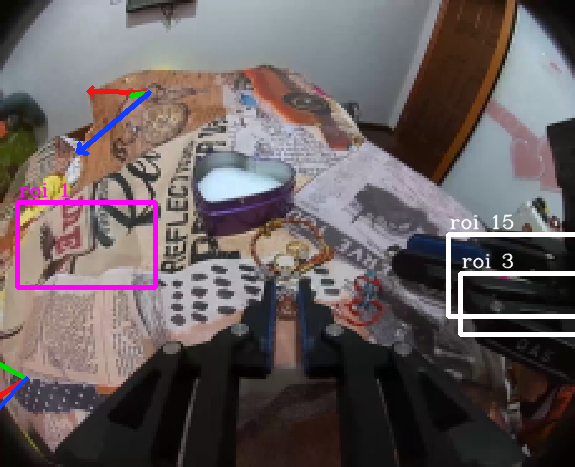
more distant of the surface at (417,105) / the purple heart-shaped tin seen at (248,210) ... The surface at (417,105).
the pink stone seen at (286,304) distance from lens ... 13 centimetres.
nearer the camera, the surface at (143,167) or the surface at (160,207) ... The surface at (160,207).
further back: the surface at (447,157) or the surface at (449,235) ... The surface at (447,157).
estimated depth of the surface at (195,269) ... 15 centimetres.
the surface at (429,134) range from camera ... 152 centimetres.
